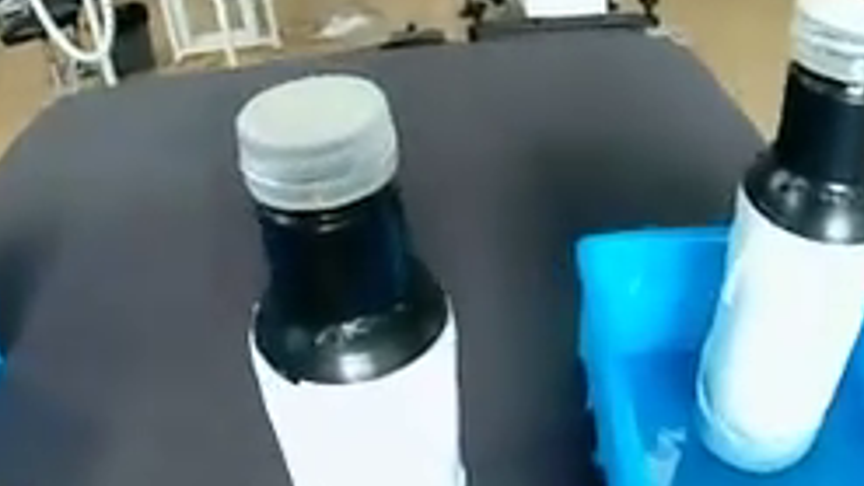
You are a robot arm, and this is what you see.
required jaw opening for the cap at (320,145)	4 cm
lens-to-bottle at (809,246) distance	22 cm
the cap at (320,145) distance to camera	17 cm
